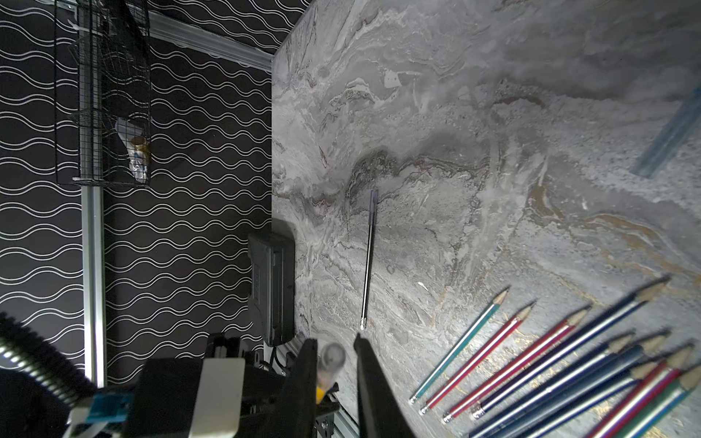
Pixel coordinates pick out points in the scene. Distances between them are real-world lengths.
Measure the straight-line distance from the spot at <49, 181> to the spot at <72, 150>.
72 mm
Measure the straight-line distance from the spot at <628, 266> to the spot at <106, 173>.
824 mm
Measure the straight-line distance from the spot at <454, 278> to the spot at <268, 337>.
457 mm
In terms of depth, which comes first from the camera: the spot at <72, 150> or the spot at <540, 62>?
the spot at <540, 62>
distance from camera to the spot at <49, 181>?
505 mm
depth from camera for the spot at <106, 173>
554 mm
